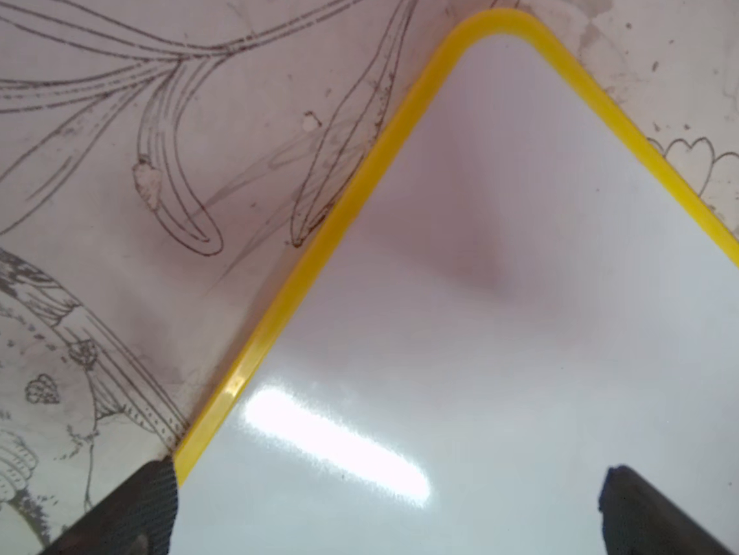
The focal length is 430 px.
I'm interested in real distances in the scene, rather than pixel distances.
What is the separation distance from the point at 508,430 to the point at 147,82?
14.0 centimetres

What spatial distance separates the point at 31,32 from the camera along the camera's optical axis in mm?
92

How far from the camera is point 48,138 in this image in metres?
0.10

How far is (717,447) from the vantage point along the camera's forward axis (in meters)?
0.17

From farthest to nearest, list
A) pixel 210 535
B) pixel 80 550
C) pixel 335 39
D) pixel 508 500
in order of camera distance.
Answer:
pixel 508 500 > pixel 210 535 > pixel 335 39 > pixel 80 550

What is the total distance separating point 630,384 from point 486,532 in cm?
7.0

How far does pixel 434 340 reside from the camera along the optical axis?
5.18 inches

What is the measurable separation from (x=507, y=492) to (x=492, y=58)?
13.2 cm

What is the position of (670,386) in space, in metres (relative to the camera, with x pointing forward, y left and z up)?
(0.159, -0.111, -0.037)

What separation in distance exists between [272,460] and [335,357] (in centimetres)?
3.3

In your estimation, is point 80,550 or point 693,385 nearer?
point 80,550

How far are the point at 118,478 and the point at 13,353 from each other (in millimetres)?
40

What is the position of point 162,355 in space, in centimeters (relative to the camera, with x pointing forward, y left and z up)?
(11.6, 5.2, -1.8)

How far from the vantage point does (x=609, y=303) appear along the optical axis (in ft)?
0.47

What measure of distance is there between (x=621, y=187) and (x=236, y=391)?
0.13m

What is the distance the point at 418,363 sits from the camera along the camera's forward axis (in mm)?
133

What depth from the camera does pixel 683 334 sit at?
0.504ft

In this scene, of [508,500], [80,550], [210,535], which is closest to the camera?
[80,550]

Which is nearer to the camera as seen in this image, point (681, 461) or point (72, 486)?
point (72, 486)

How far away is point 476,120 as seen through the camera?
0.384ft

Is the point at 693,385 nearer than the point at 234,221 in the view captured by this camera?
No

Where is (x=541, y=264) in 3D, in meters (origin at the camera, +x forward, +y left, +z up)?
(0.133, -0.054, 0.004)

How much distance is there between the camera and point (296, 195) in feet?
0.37
